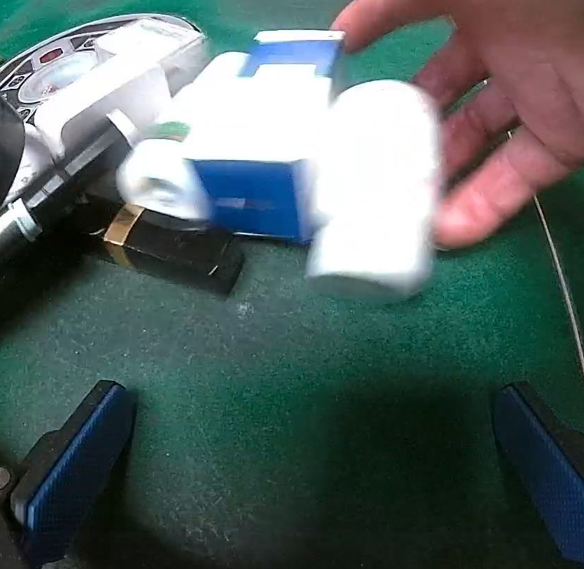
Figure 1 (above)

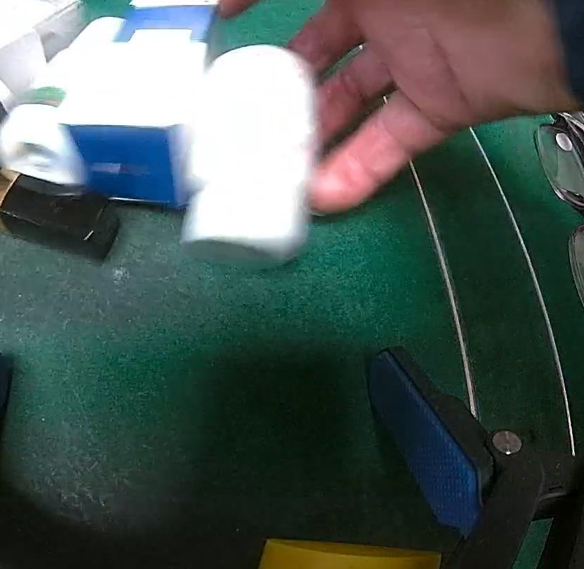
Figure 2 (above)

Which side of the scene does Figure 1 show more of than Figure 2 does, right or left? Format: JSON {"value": "left"}
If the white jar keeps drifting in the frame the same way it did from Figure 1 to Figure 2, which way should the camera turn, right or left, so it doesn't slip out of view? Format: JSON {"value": "left"}
